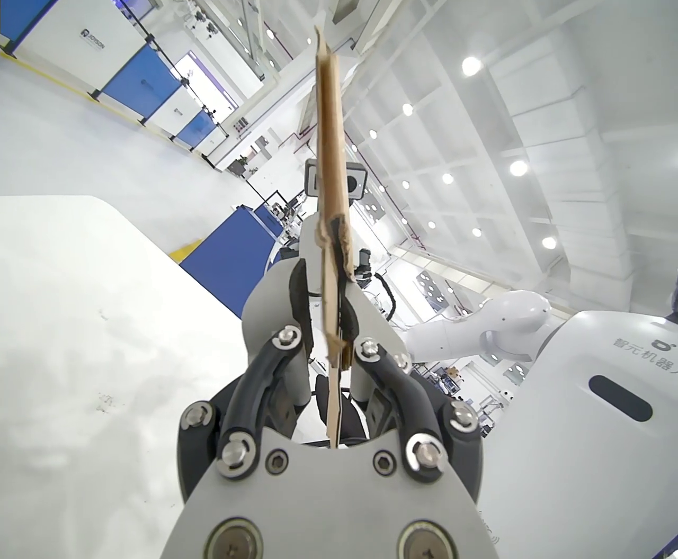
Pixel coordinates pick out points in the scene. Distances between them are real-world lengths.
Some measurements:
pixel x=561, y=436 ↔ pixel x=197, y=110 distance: 6.0 m
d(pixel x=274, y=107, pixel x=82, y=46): 3.2 m
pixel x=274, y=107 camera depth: 4.9 m
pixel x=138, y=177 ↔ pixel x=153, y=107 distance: 2.2 m
